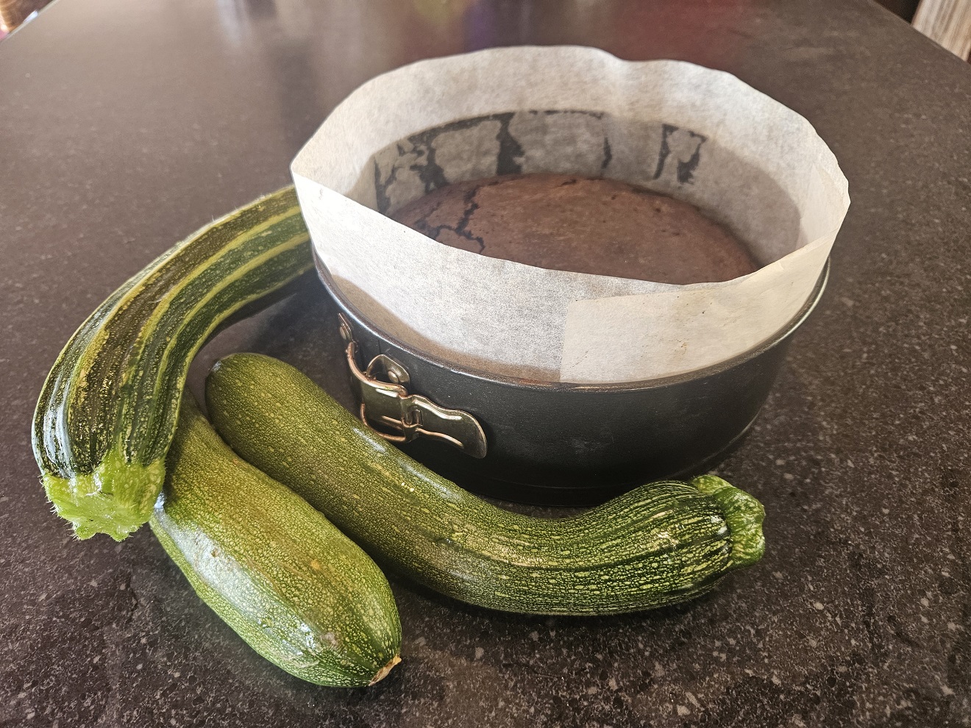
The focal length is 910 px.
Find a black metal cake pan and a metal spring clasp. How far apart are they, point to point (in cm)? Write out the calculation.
Black metal cake pan: at (555, 415), depth ≈ 30.6 cm
Metal spring clasp: at (404, 405), depth ≈ 32.8 cm
Gap in the image plane ≈ 5.3 cm
Depth gap = 32.8 - 30.6 = 2.2 cm
Distance = √(gap in the image plane² + depth gap²) = √(5.3² + 2.2²) = 5.7 cm
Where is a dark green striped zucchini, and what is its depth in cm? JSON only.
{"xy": [474, 529], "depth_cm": 30.2}
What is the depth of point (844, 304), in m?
0.45
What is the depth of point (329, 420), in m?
0.33
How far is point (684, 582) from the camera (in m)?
0.30
